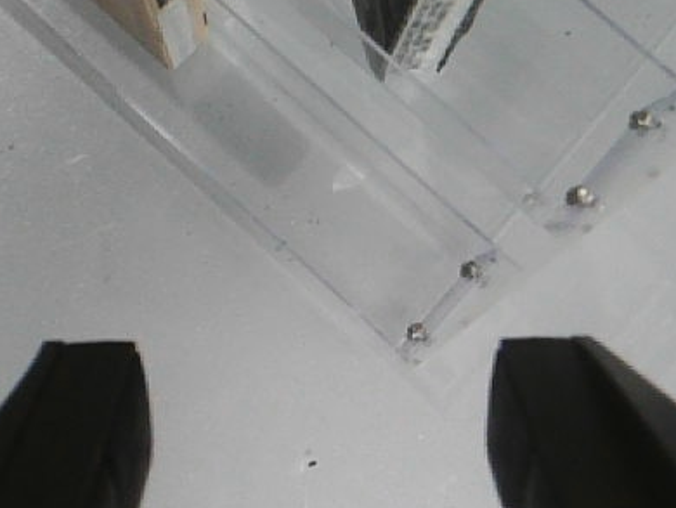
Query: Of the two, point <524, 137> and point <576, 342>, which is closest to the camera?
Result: Closer: point <576, 342>
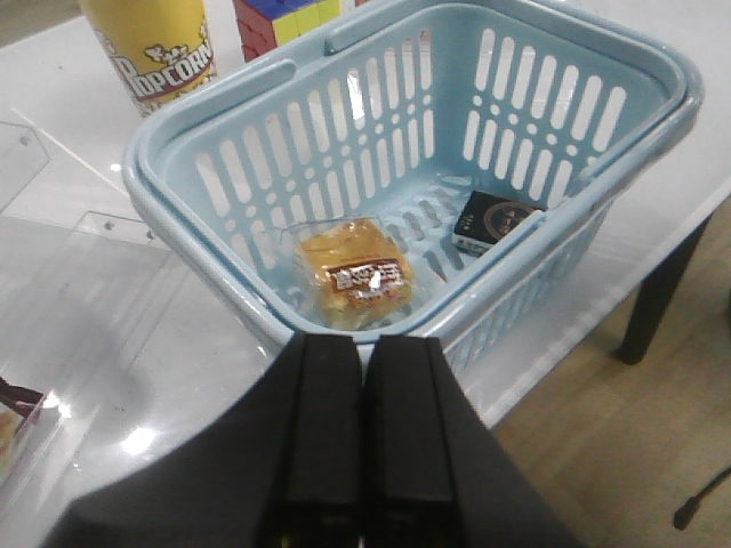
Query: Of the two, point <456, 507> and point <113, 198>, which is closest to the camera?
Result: Closer: point <456, 507>
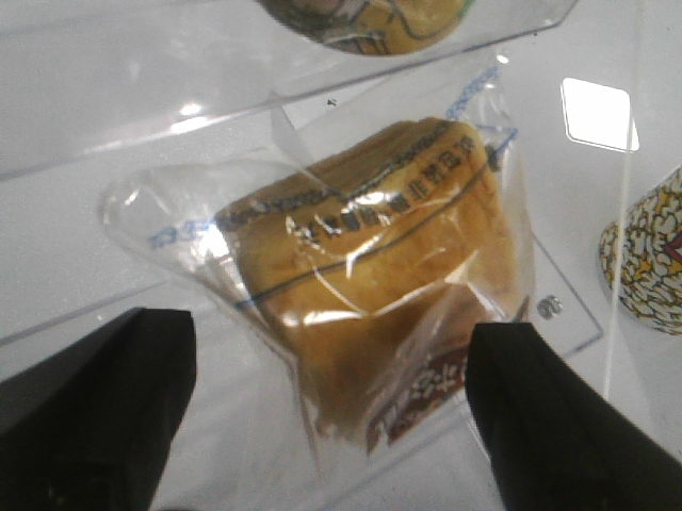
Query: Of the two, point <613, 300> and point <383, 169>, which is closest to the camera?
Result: Closer: point <383, 169>
